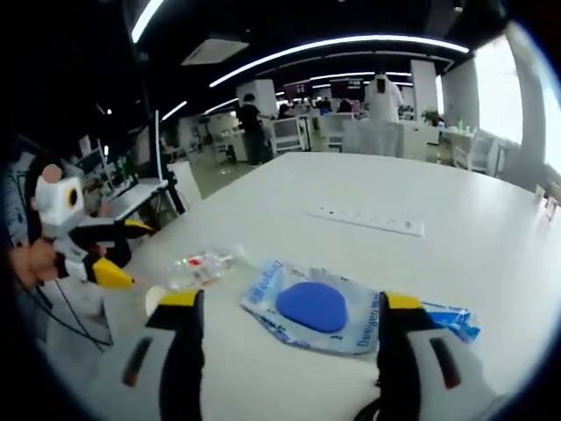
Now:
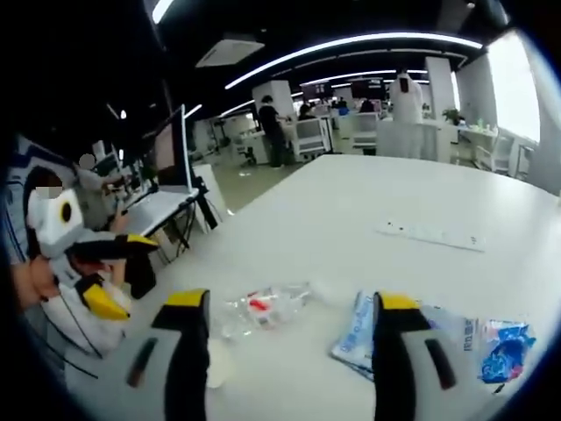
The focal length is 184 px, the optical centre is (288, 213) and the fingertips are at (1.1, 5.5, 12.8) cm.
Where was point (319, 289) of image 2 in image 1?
[244, 256]
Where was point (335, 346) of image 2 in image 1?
[244, 298]
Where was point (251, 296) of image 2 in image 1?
[191, 257]
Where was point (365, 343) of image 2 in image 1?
[270, 299]
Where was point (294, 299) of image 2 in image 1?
[218, 260]
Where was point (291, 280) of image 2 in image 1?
[225, 247]
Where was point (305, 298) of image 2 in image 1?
[229, 262]
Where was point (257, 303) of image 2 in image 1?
[194, 260]
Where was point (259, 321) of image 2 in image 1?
[194, 275]
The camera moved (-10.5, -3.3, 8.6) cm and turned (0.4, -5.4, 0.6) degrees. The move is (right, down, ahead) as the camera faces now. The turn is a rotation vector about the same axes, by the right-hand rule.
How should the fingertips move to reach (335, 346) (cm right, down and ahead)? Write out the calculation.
Match in image 1: (244, 298)
Lens distortion: too large to triangulate
Depth by eye: about 18.8 cm
Right of the camera: about 6.1 cm
Down from the camera: about 17.2 cm
From the fingertips = (right, down, depth) - fingertips = (6.1, 17.2, 18.8) - (1.1, 5.5, 12.8) = (5.0, 11.7, 6.0) cm
Would closing now pinch that exact spot? no
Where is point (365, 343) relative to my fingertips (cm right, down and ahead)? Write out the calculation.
Match in image 1: (270, 299)
Lens distortion: too large to triangulate
Depth by eye: about 18.3 cm
Right of the camera: about 10.1 cm
Down from the camera: about 17.2 cm
From the fingertips = (right, down, depth) - fingertips = (10.1, 17.2, 18.3) - (1.1, 5.5, 12.8) = (9.0, 11.7, 5.5) cm
Would closing now pinch that exact spot? no
